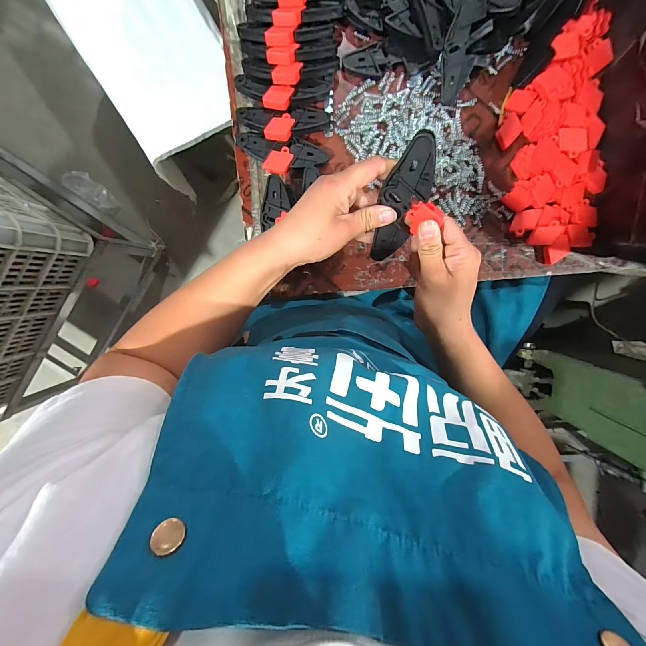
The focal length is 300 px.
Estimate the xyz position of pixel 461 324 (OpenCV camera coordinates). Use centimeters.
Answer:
(13.3, 0.2, 29.2)

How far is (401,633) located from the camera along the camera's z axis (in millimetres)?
126

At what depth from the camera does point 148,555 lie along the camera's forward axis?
11.0 cm

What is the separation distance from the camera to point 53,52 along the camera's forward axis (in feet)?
3.595

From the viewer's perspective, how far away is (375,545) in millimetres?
144

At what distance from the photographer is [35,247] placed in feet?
2.165

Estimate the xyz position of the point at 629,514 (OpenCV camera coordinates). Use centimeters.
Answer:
(126.3, 78.8, 125.0)

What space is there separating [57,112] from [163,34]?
0.779 metres

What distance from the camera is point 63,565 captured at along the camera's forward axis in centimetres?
10.6

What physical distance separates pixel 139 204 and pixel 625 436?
1.630 metres

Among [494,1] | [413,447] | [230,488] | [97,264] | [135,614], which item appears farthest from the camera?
[97,264]

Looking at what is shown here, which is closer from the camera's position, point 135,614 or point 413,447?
point 135,614

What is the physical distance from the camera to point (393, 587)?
0.444 ft

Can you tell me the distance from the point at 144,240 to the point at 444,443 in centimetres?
118.7

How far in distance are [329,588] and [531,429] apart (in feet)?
0.965

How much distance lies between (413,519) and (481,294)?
39.3 cm

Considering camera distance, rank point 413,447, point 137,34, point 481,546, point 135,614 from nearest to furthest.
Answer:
1. point 135,614
2. point 481,546
3. point 413,447
4. point 137,34

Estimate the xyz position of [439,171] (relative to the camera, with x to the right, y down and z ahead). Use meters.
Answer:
(0.164, -0.214, 0.427)

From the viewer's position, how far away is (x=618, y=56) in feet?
1.249

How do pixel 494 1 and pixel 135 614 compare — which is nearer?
pixel 135 614

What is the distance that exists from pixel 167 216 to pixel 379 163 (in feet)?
3.749

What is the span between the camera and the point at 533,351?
96.6 centimetres
